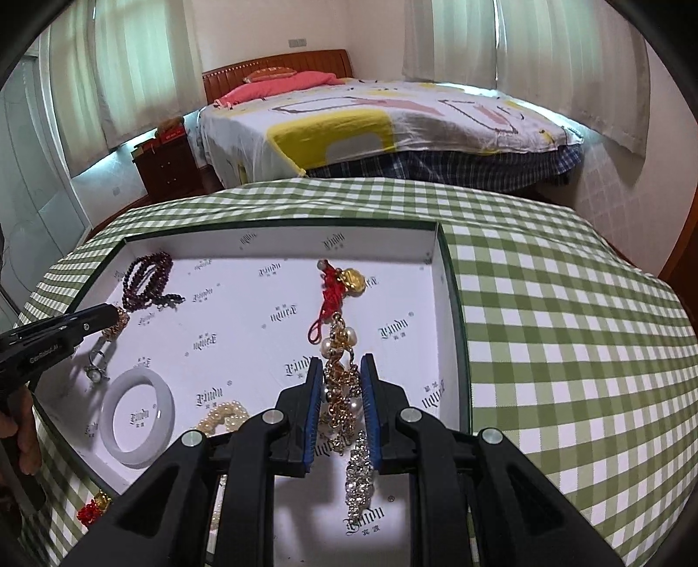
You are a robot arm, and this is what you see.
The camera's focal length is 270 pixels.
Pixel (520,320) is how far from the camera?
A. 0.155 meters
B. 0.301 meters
A
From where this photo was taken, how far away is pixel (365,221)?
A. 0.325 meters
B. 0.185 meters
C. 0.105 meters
B
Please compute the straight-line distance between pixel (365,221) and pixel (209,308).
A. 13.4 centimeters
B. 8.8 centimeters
A
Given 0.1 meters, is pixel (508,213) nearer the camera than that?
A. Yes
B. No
B
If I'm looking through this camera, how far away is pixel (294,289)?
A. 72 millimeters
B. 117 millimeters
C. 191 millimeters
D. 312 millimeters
C
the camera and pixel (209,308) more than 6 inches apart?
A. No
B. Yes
B
